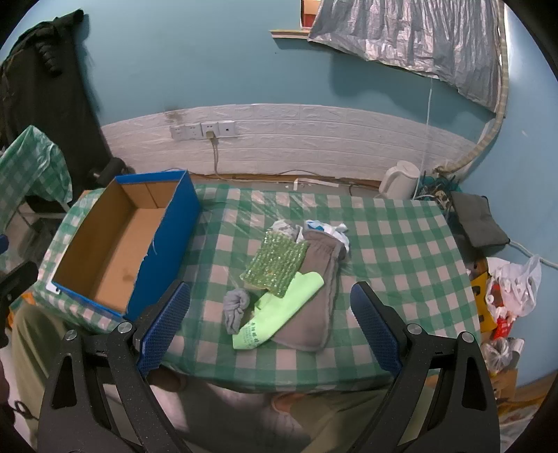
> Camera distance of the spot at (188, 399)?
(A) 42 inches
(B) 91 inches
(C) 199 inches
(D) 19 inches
(D)
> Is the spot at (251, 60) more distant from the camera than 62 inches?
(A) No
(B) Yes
(A)
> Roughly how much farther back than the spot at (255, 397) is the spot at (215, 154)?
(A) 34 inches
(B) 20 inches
(B)
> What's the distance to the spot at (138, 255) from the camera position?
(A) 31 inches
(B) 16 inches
(B)
